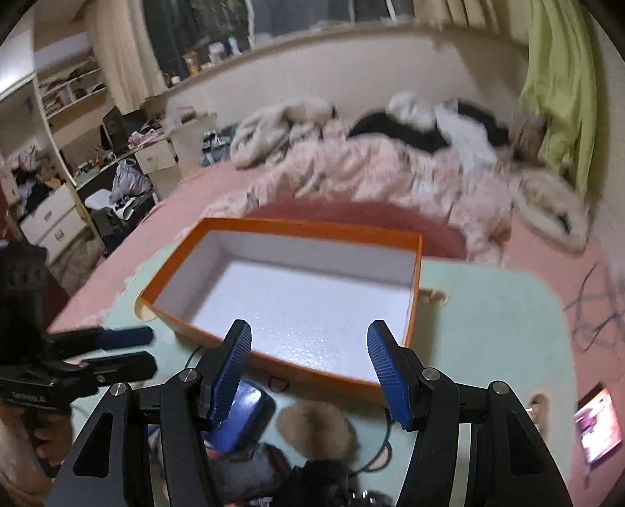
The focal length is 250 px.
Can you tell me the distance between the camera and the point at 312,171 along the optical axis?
1.833 ft

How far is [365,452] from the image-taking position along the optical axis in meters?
0.14

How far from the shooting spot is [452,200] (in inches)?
17.88

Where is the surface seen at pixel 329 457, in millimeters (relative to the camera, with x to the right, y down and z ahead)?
(12, 132, 123)

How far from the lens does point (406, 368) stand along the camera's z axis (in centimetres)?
7.6

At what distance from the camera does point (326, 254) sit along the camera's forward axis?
24.5 cm

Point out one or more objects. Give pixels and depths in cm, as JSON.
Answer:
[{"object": "blue tin", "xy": [243, 416], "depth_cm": 15.0}, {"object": "orange box", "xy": [211, 335], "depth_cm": 17.2}, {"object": "tan fluffy ball", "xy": [317, 428], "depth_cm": 13.4}, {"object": "bed", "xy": [390, 176], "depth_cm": 49.9}, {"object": "desk", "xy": [492, 335], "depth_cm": 17.7}]

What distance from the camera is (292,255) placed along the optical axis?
0.868 ft

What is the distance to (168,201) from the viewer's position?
103.4 centimetres

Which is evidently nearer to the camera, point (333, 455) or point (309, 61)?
point (333, 455)

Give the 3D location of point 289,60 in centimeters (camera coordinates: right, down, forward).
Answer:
(-11.1, -98.3, 99.6)

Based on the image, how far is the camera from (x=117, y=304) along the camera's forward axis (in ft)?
0.95

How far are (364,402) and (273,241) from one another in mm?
176

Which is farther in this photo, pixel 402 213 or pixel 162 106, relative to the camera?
pixel 162 106

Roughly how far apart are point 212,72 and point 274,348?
1599 mm

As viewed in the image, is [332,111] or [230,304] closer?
[230,304]

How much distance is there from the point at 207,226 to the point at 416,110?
0.87 metres

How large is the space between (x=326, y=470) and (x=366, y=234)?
0.18 meters
